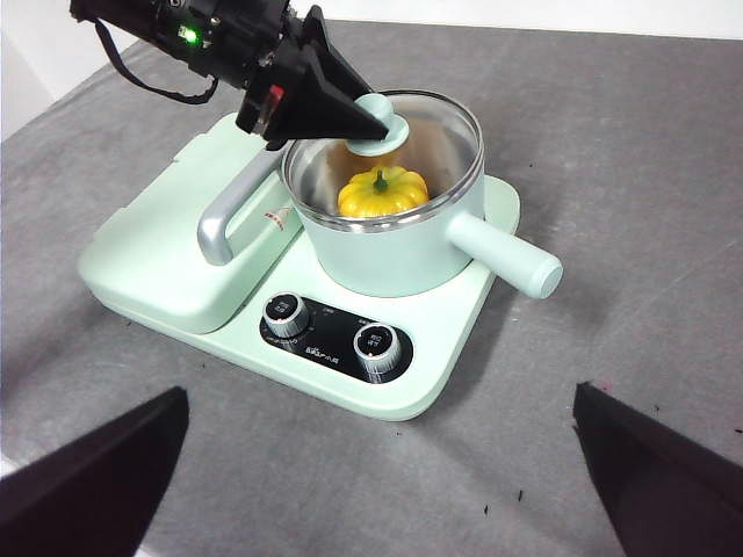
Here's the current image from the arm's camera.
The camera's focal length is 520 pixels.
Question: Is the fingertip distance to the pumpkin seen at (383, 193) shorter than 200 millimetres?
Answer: no

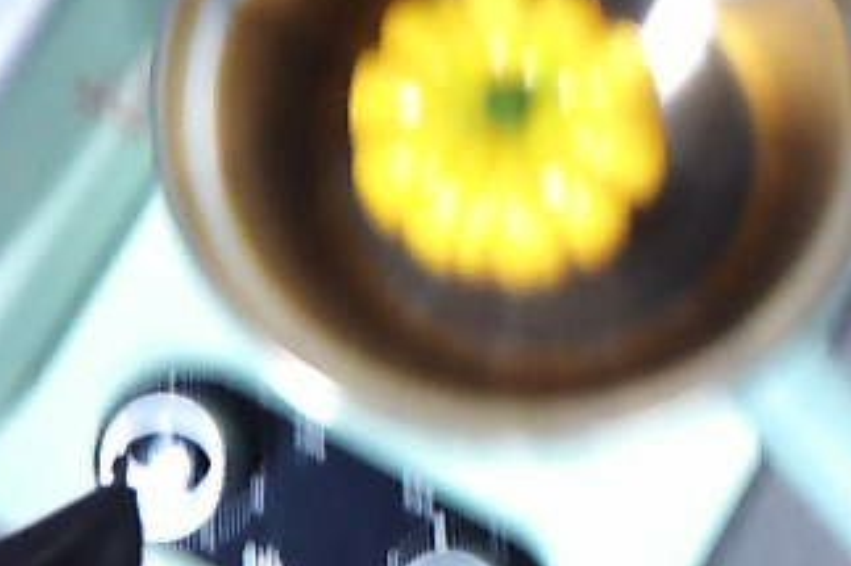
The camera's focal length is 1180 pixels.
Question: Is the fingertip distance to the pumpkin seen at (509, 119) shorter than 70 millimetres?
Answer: no

